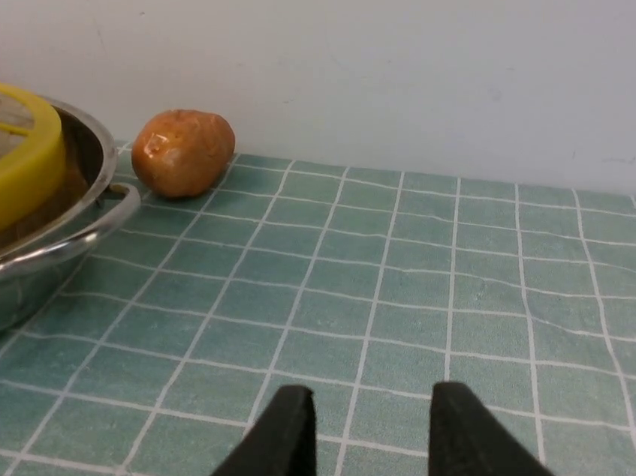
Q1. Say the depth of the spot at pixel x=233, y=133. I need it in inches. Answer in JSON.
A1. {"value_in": 24.7}

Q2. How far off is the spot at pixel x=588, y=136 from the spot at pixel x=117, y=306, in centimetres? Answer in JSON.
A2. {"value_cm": 39.2}

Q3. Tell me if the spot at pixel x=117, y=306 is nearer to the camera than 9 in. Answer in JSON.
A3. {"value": false}

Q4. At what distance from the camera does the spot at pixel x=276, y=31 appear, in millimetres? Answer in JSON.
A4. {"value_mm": 564}

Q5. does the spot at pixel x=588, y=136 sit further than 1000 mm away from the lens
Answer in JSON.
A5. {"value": false}

